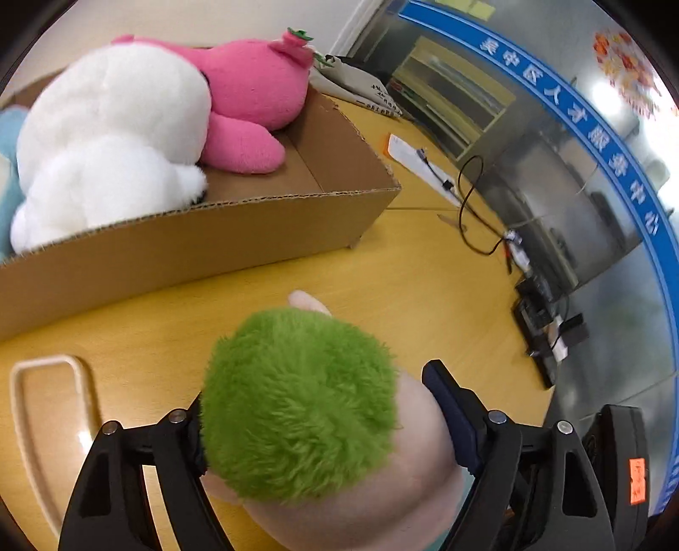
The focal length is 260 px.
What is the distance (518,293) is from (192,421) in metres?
0.53

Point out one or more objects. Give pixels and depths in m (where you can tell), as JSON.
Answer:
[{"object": "brown cardboard box", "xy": [191, 241], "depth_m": 0.119}, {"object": "light blue plush", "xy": [9, 140]}, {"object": "white plush", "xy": [110, 140]}, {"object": "pink plush", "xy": [250, 88], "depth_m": 0.184}, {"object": "black cable", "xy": [483, 223]}, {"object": "big yellow table", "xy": [424, 296], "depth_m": 0.269}]

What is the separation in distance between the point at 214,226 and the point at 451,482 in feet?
0.50

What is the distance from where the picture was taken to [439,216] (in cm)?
38.9

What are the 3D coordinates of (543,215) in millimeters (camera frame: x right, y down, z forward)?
(552, -199, 504)

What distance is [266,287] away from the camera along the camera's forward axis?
0.626 feet

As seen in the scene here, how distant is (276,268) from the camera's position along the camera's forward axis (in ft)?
0.67

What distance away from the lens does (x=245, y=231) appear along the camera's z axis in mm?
138

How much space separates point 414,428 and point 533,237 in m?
0.71

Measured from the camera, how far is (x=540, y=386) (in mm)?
308

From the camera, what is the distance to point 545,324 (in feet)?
1.24

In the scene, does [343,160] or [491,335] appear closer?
[343,160]

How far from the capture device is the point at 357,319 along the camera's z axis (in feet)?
0.70

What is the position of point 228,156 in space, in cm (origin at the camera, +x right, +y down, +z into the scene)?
(-9.6, -12.1, 19.8)

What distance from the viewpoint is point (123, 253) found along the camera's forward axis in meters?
0.09

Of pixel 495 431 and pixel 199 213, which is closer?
pixel 495 431

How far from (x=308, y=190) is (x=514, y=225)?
61.8 cm
